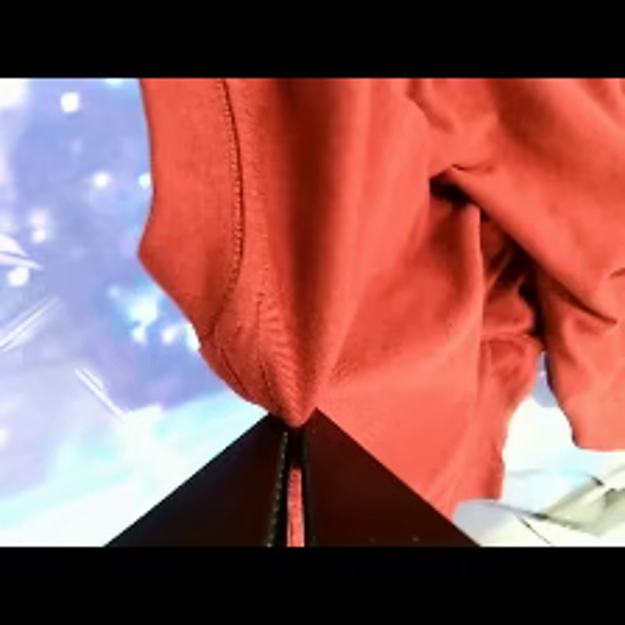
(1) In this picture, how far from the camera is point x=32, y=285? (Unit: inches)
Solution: 8.2 in
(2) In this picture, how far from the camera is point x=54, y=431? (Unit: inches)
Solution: 8.9 in
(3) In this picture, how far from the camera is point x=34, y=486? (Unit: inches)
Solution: 8.9 in
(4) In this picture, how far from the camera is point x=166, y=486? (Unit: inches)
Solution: 10.1 in
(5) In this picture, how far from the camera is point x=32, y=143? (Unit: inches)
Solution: 7.7 in
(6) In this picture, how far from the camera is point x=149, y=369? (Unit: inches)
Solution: 9.4 in
